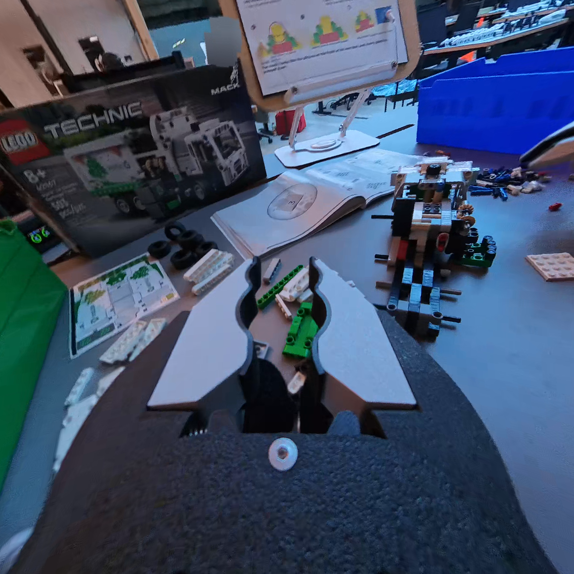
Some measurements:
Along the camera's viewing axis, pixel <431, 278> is 207 mm out.
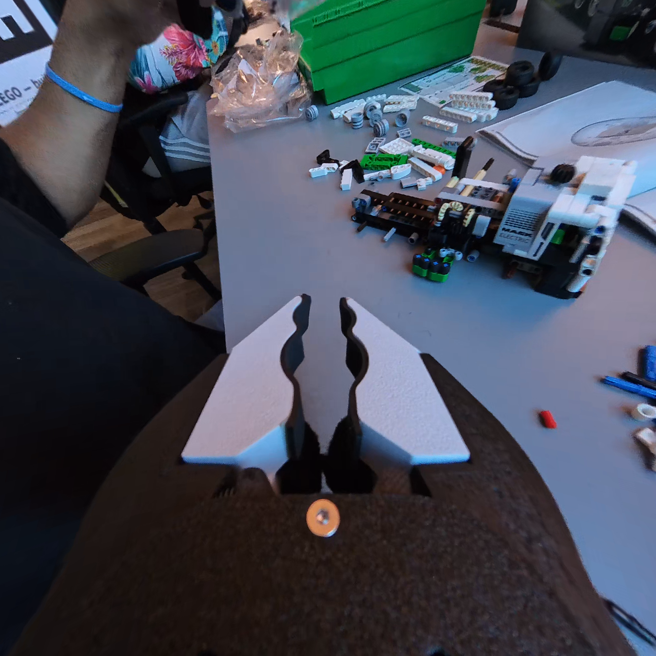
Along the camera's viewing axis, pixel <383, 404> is 76 mm out.
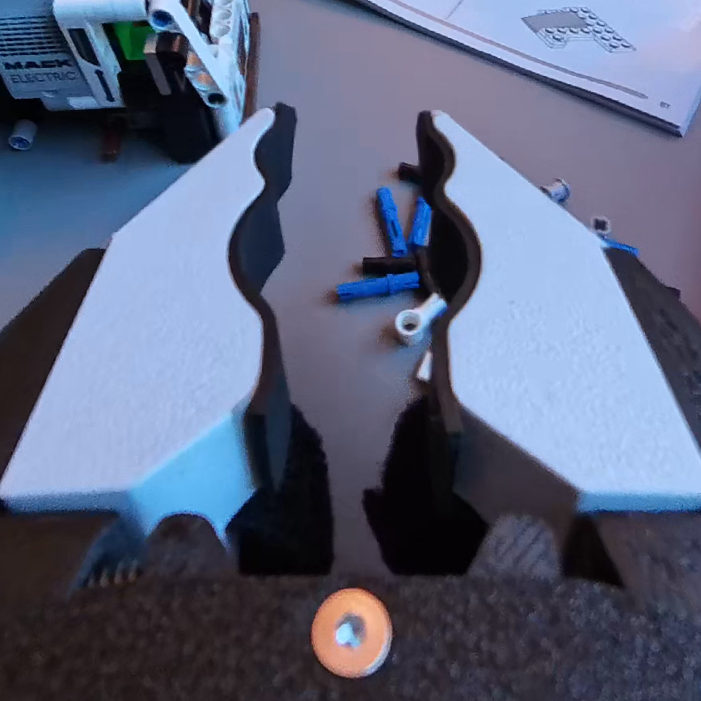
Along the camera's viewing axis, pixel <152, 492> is 70 mm out.
